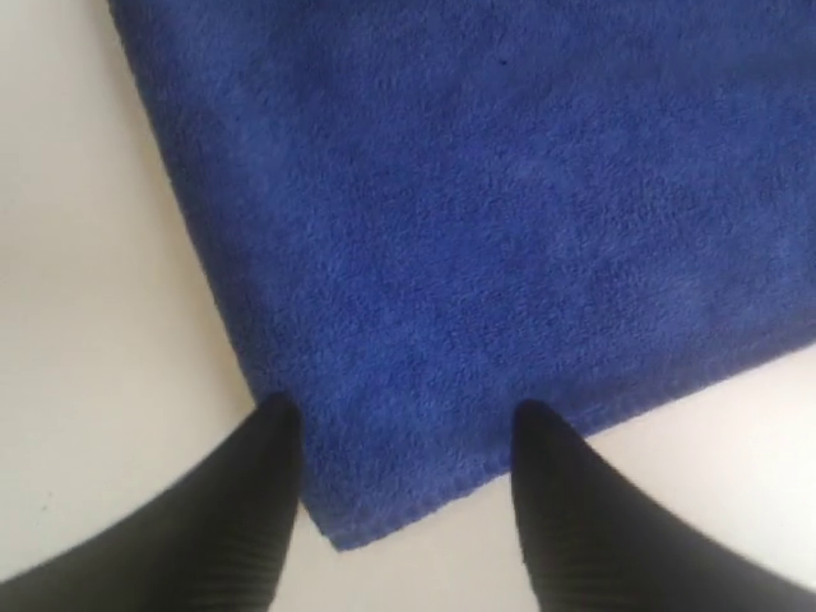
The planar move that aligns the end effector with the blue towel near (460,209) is 0.017 m to the right and 0.028 m up.
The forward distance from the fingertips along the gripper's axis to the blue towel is 0.072 m.
